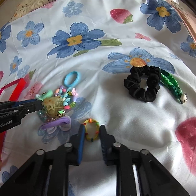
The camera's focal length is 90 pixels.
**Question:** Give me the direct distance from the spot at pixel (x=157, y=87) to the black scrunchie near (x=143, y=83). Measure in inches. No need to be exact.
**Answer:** 1 inch

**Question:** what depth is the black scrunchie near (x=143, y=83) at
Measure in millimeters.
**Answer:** 141 millimeters

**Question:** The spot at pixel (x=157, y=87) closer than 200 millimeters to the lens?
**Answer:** yes

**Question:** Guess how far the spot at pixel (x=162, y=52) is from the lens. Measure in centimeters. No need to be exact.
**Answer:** 23 centimeters

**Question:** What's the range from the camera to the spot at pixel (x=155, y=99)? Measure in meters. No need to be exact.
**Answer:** 0.13 meters

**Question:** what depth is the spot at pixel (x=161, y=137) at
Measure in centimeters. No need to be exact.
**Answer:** 9 centimeters

